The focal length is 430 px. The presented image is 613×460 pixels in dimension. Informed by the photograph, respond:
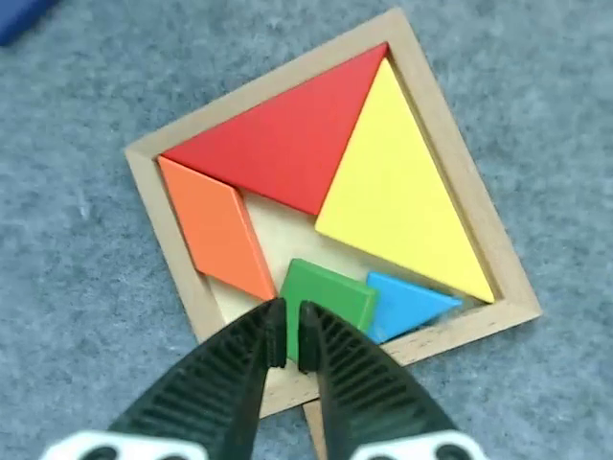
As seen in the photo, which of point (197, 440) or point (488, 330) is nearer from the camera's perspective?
point (197, 440)

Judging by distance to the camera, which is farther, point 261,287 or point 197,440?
point 261,287

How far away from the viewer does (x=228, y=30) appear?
0.179 m

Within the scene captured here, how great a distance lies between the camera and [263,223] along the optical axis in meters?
0.172

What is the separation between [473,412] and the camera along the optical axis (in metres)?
0.158

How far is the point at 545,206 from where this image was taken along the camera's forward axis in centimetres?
15.5

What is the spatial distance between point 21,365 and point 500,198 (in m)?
0.214

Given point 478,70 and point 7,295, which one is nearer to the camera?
point 478,70

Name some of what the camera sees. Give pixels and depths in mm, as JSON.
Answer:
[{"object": "wooden tray", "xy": [435, 115], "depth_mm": 155}, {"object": "green square", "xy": [330, 292], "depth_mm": 156}, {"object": "red triangle", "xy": [278, 133], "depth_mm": 164}]

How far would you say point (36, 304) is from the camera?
19.2 cm

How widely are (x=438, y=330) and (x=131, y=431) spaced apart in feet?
0.352

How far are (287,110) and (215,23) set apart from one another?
5.3 cm

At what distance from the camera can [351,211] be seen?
0.520 ft

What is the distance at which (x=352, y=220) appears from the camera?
15.8 cm

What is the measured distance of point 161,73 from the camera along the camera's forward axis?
18.4cm

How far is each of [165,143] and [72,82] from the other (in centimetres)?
5.8

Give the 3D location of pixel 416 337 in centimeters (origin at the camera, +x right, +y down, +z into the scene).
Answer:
(3.5, 3.8, 15.4)

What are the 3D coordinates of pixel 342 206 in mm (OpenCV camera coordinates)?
(9, -9, 159)
